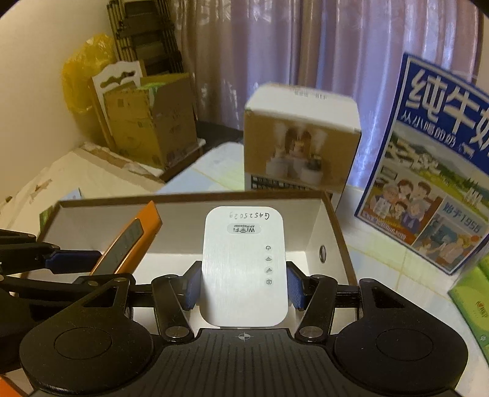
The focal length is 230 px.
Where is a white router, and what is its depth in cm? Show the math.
Position in the image: (243, 293)
Endpoints: (201, 267), (285, 267)
Size in the image = 285 - 201 = 84 px
Physical size ≈ 4.9 cm
Distance = focal length × physical size / size in the image = 230 × 4.9 / 84 = 13.4 cm
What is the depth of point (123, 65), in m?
0.953
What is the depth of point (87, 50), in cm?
79.3
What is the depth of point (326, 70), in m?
0.936
